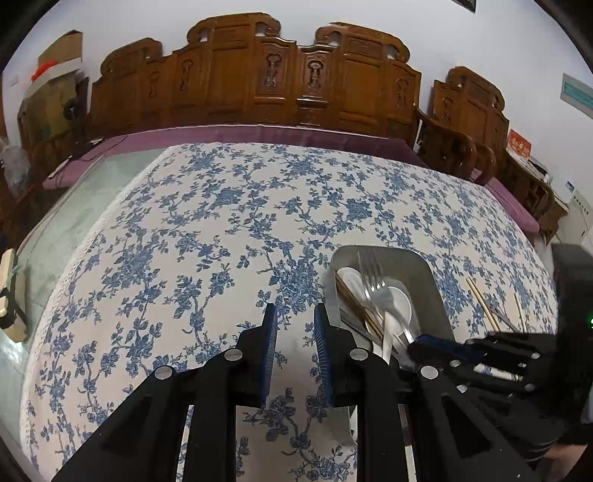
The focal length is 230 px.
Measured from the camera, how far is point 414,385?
6.3cm

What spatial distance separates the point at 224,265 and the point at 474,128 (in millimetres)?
1646

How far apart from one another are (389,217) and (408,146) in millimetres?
929

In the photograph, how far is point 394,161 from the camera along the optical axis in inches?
23.77

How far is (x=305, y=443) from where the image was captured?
5.78 inches

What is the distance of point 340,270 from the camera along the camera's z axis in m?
0.261

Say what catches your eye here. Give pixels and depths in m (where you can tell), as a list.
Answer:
- small wooden block (10, 294)
- fork (374, 279)
- blue-and-white floral cloth (221, 222): 0.340 m
- tray (428, 271): 0.239 m

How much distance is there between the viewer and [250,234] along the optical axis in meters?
0.329

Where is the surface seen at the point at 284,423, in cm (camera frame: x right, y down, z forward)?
(-1.1, 16.2, 16.0)

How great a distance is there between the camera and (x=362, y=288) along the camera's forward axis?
9.65 inches

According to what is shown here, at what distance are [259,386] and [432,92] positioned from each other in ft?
5.137

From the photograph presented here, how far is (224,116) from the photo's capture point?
1.077 meters

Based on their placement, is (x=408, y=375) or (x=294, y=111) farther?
(x=294, y=111)

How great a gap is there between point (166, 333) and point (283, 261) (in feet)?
0.555

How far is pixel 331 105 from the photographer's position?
106.1 centimetres

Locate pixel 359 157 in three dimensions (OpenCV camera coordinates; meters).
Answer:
(0.172, -0.230, 0.588)

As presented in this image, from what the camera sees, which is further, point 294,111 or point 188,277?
point 294,111

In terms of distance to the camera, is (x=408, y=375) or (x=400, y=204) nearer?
(x=408, y=375)
